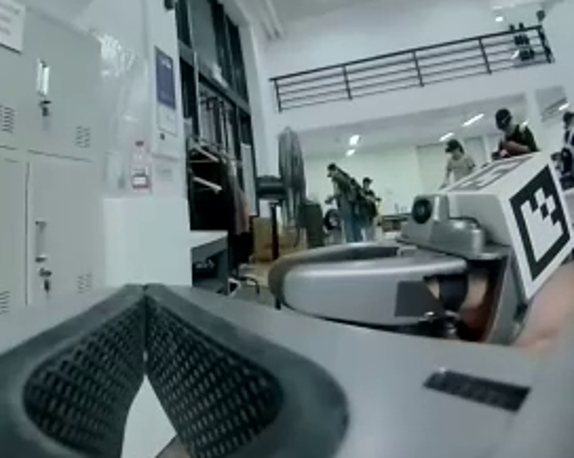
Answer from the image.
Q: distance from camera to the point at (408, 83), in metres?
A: Around 5.954 m.
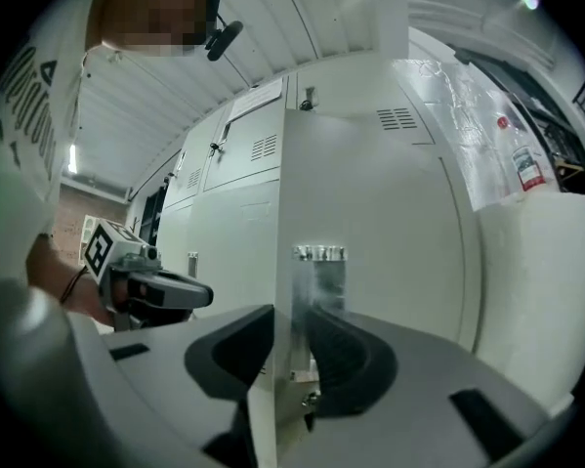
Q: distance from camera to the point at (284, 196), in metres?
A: Around 0.247 m.
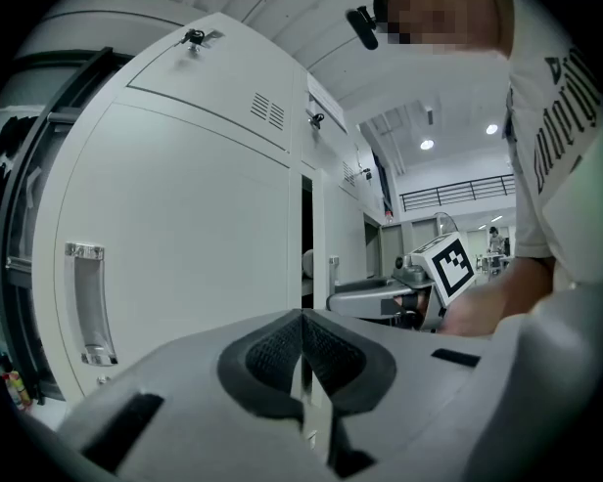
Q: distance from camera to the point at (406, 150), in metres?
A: Around 4.116 m.
